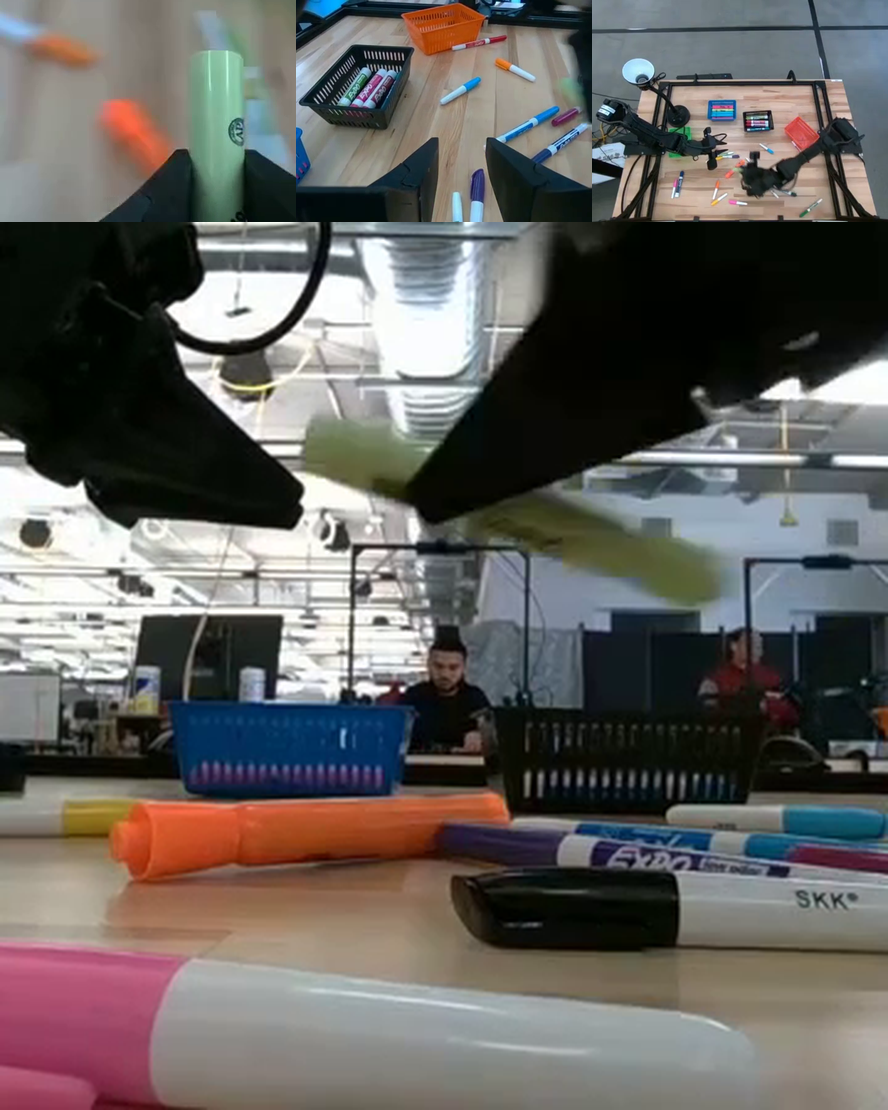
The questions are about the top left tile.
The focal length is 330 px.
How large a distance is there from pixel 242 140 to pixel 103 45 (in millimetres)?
167

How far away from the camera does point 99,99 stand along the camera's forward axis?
219 mm

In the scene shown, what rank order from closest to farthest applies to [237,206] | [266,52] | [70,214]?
[237,206] < [70,214] < [266,52]

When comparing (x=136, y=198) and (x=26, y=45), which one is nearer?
(x=136, y=198)

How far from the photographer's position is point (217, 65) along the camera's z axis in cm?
9.6

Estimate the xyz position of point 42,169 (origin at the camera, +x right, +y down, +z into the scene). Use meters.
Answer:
(-0.057, 0.033, 0.189)

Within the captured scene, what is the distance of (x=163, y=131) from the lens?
0.723 ft

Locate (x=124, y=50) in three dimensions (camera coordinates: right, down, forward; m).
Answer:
(-0.016, -0.044, 0.243)

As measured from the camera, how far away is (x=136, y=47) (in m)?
0.248

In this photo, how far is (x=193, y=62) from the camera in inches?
4.00

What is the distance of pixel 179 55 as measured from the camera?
25.6 centimetres

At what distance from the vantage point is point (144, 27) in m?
0.259

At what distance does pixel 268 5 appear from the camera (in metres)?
0.320

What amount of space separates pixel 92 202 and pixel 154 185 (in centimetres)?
11.9

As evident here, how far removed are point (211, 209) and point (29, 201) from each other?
12.2 cm

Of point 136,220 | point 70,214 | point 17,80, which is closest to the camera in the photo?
point 136,220

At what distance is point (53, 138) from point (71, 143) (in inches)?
0.40

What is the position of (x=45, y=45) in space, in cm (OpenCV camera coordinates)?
(-6.5, -4.2, 21.8)

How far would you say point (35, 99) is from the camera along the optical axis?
20.8 cm

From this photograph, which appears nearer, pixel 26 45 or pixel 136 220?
pixel 136 220

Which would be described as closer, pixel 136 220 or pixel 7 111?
pixel 136 220

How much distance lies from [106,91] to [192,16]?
0.365 feet

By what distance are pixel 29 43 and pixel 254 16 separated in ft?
0.667
